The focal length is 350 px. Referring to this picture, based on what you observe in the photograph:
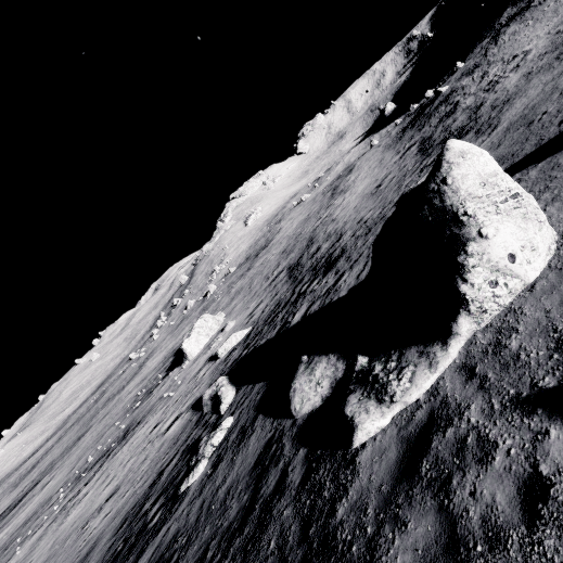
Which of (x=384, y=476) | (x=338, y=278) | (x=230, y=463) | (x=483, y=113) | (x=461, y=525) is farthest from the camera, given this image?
(x=483, y=113)

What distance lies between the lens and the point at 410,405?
6.56 meters

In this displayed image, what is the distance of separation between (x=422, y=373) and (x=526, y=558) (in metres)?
3.46

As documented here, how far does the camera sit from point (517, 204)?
6.71 meters

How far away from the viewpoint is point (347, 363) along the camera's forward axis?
9426mm

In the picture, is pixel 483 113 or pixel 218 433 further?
pixel 483 113

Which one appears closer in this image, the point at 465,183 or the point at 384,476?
the point at 384,476

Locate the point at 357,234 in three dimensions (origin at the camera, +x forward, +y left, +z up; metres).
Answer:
(23.37, -5.24, 3.22)

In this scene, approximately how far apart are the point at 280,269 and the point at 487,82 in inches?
1065

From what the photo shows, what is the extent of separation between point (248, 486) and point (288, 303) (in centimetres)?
1444

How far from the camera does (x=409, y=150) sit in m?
35.3

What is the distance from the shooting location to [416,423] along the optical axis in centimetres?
609

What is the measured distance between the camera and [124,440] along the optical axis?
2779 cm

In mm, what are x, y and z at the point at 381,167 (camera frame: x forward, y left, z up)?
(40641, -12049, 13712)

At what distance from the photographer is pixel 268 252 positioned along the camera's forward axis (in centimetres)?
5612

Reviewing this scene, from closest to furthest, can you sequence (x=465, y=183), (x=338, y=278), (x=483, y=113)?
(x=465, y=183) < (x=338, y=278) < (x=483, y=113)

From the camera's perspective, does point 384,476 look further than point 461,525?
Yes

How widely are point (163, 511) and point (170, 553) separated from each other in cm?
293

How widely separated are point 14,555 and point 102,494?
969 cm

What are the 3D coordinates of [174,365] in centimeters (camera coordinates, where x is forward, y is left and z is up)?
(3946, 1176, -918)

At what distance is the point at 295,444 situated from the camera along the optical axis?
9101 millimetres

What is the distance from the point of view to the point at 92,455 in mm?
32286

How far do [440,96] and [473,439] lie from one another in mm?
50681
